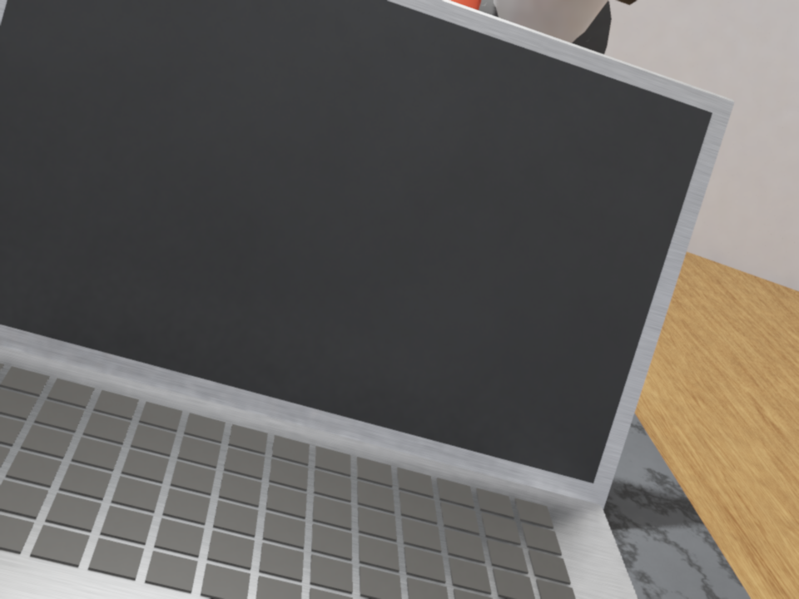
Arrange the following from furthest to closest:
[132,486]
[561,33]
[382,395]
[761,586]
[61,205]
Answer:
[761,586] → [561,33] → [382,395] → [61,205] → [132,486]

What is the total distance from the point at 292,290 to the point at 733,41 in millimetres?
3774

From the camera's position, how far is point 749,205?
4.095 metres

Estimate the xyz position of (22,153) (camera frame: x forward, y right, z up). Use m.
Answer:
(0.438, -0.160, 0.062)

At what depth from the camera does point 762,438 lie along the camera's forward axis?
2.675 meters

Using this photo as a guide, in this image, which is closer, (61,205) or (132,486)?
(132,486)

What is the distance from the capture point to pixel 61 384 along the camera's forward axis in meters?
0.433

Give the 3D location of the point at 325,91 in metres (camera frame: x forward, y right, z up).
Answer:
(0.454, -0.033, 0.091)

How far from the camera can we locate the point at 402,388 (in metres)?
0.474

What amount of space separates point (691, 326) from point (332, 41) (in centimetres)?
303.0

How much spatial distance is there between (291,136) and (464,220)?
8.6cm

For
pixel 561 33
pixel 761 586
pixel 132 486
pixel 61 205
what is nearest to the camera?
pixel 132 486

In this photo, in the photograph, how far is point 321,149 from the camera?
17.97 inches

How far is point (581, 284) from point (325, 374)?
0.413 ft

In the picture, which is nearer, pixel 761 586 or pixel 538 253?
pixel 538 253

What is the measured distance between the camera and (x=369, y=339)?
469 mm

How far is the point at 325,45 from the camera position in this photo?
45.2 cm

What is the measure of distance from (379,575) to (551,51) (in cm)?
24.2

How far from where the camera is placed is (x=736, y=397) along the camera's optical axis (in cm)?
287.9

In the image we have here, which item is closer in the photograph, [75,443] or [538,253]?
[75,443]

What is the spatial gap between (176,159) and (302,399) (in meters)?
0.120

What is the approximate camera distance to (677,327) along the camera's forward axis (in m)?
3.260

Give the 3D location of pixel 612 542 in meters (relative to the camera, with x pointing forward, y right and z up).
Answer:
(0.468, 0.096, -0.110)
